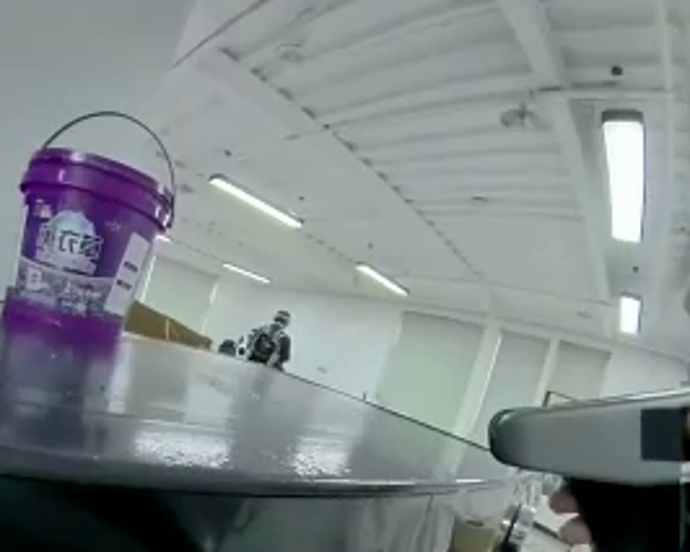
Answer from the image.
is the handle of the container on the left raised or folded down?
raised up
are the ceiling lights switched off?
no, they're lit.
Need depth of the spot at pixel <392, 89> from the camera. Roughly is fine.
Roughly 2.5 meters.
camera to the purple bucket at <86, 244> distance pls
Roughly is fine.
Roughly 0.3 meters.
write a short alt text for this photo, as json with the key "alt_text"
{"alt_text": "a purple bucket on a shiny grey tabletop in a white room with long ceiling lights"}
